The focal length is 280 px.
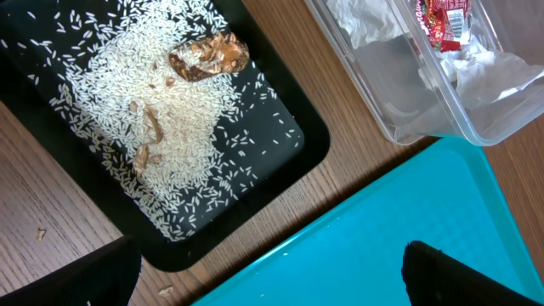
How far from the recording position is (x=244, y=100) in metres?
0.263

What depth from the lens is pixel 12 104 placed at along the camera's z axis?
200 millimetres

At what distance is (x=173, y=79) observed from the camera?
24.7 cm

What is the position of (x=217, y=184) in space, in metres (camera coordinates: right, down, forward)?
(-0.053, 0.029, 0.263)

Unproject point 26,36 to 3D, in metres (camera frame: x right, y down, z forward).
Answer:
(-0.200, -0.095, 0.222)

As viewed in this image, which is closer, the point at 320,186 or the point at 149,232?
the point at 149,232

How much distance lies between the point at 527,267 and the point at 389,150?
0.240m

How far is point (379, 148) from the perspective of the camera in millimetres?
300

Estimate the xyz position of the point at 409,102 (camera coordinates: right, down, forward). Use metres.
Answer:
(0.127, -0.048, 0.258)

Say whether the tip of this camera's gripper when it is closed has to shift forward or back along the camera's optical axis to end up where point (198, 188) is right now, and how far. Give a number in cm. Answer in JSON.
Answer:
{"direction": "forward", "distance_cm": 16.4}

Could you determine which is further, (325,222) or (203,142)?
(325,222)

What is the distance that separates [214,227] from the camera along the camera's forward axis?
10.16 inches

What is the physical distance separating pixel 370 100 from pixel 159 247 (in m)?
0.249

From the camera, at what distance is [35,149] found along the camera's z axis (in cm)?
23.4

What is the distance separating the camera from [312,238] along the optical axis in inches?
11.33

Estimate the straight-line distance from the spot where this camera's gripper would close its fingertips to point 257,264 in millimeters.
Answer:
191

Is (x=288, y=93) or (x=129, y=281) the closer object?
(x=129, y=281)

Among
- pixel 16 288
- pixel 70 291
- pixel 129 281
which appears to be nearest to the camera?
pixel 70 291

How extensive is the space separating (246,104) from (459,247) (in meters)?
0.303

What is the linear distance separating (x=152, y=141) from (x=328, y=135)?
15.7cm

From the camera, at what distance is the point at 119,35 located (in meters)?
0.236

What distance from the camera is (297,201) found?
0.931ft

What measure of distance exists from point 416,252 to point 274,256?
20.8 centimetres

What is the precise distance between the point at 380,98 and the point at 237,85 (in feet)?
0.484

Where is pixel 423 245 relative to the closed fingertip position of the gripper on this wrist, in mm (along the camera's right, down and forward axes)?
(49, -5, -8)

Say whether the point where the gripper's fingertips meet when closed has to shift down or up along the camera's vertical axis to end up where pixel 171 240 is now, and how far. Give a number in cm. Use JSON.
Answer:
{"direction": "down", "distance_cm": 4.6}

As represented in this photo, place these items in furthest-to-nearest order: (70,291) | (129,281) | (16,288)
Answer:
1. (16,288)
2. (129,281)
3. (70,291)
